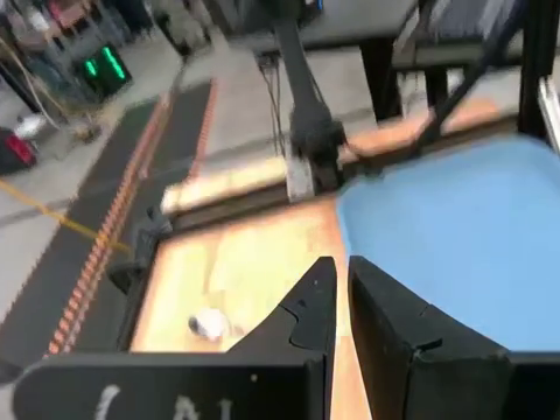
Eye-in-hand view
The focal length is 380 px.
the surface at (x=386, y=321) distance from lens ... 6.8 centimeters
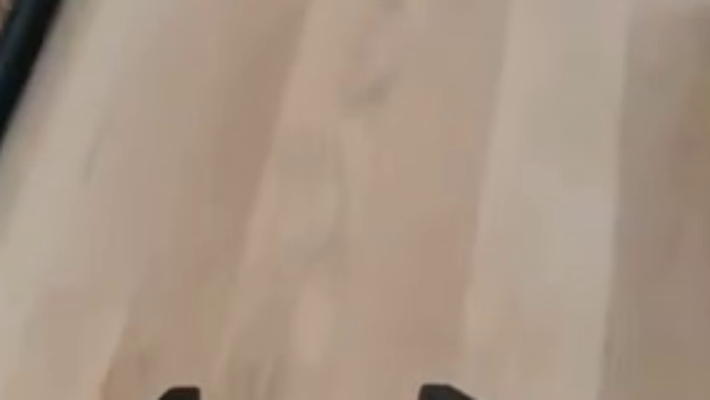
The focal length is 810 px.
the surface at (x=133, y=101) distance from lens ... 39.4 centimeters
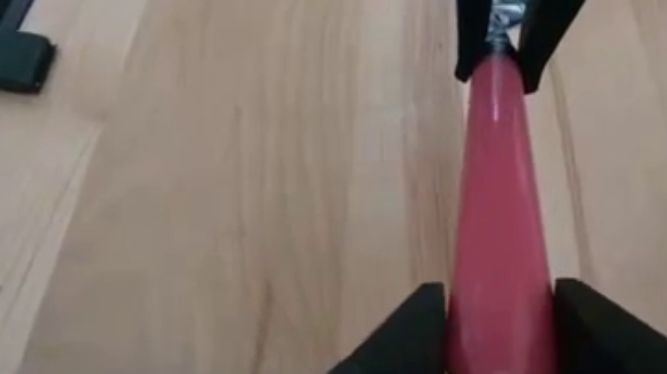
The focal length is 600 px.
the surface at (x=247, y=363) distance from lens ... 19.1 centimeters
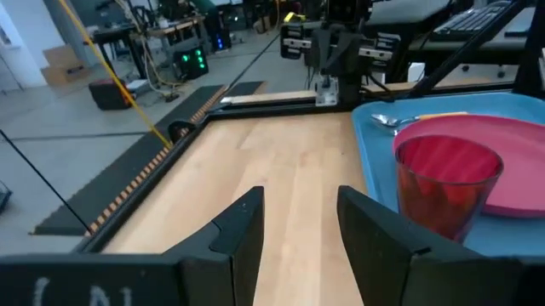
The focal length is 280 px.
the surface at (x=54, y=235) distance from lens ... 167.7 centimeters
